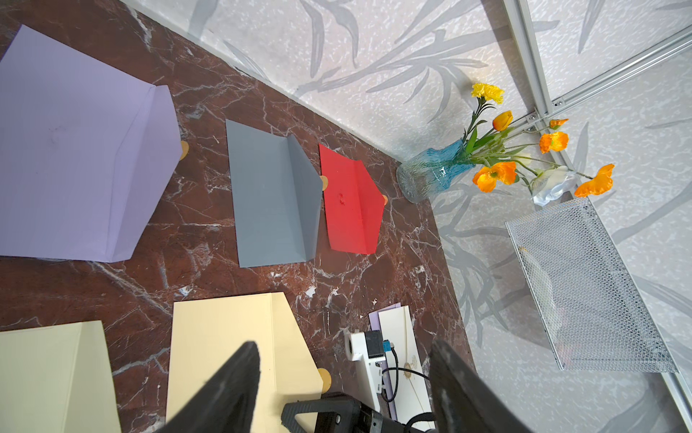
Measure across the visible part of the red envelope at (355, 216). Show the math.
Actual span ≈ 21.7 cm
Opposite edges: (351, 159), (359, 253)
Span in pixels = sqrt((359 - 351)^2 + (253 - 159)^2) = 94 px
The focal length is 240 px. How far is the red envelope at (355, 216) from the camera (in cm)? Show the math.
Depth = focal length * actual span / span in pixels = 240 * 21.7 / 94 = 55.4 cm
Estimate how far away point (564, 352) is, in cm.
57.4
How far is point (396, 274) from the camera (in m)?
0.572
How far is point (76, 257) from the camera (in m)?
0.218
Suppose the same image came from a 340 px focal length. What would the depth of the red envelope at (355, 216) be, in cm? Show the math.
Depth = focal length * actual span / span in pixels = 340 * 21.7 / 94 = 78.5 cm
